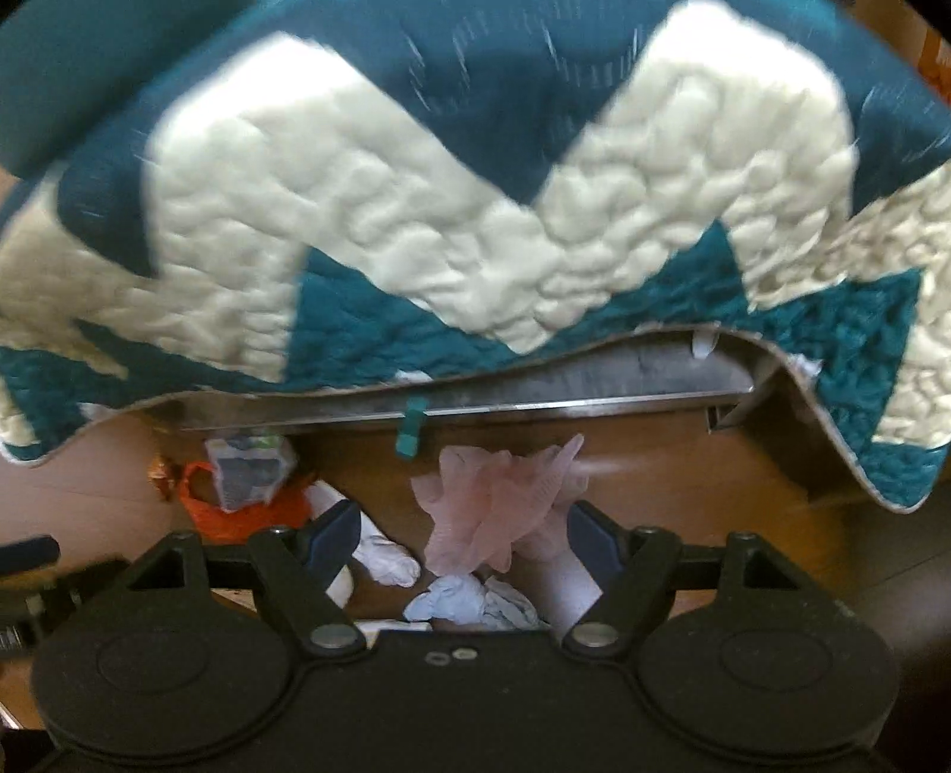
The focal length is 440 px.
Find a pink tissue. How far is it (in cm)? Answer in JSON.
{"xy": [490, 505], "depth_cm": 33.3}
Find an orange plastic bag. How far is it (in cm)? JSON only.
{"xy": [289, 508], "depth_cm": 40.0}
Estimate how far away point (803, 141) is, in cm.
9.0
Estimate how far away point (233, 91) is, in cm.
9.5
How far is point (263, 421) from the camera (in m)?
0.362
